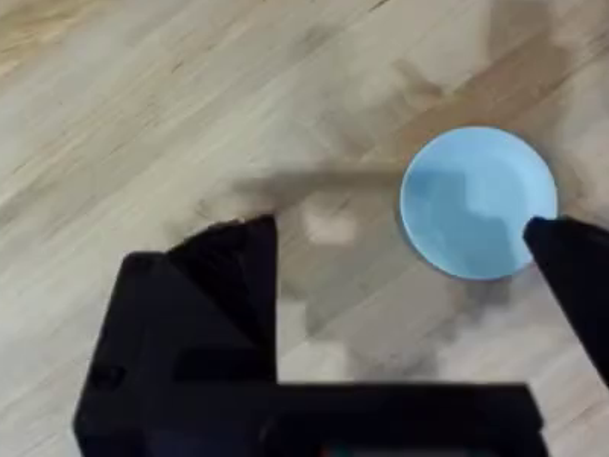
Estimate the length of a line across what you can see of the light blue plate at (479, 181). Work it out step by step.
Actual span ≈ 11.3 cm
Edges: (440, 267), (512, 135)
Span in the image = √((512 - 440)² + (267 - 135)²) = 150 px
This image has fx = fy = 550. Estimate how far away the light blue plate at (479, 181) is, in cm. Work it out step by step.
Distance from the camera = focal length · actual span / span in the image = 550 · 11.3 / 150 = 41.4 cm
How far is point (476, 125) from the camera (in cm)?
42.7
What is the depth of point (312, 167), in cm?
43.4
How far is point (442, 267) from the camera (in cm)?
41.2
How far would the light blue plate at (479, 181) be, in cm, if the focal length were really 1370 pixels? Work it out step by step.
Distance from the camera = focal length · actual span / span in the image = 1370 · 11.3 / 150 = 103.2 cm
